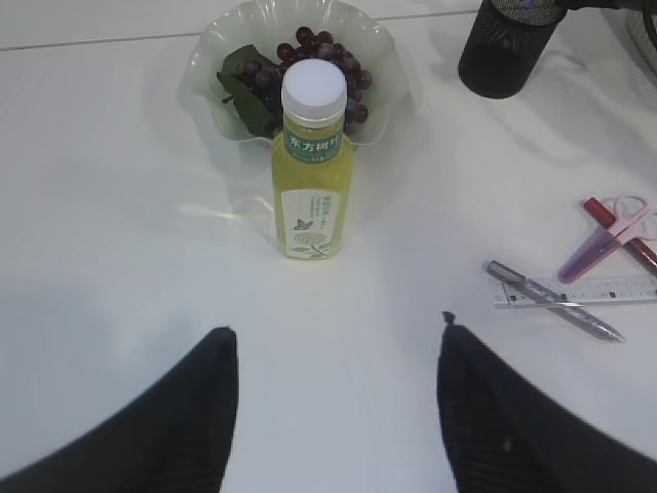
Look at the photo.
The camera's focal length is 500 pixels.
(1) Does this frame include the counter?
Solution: Yes.
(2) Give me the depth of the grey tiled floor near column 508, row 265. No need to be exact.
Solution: Not in view.
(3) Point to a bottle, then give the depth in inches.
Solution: column 310, row 165, 14 inches
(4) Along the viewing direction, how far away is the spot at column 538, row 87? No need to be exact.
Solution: 23 inches.
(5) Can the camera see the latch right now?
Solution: No.
